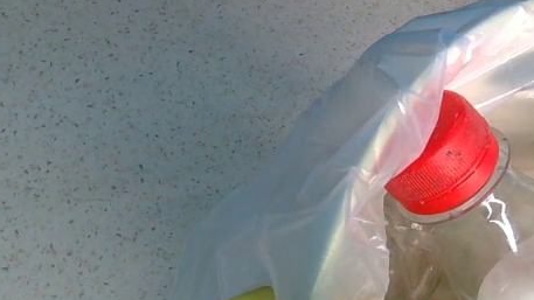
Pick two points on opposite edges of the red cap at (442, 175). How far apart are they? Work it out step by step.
Physical span ≈ 2.8 cm
Endpoints: (418, 214), (480, 114)
Span in the image = √((480 - 418)² + (214 - 114)²) = 118 px
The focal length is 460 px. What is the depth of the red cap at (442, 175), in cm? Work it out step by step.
Distance from the camera = focal length × physical span / span in the image = 460 × 2.8 / 118 = 10.9 cm
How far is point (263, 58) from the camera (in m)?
0.445
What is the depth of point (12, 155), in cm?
34.3
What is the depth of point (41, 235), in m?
0.330
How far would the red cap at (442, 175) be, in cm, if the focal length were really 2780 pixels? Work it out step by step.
Distance from the camera = focal length × physical span / span in the image = 2780 × 2.8 / 118 = 66.0 cm
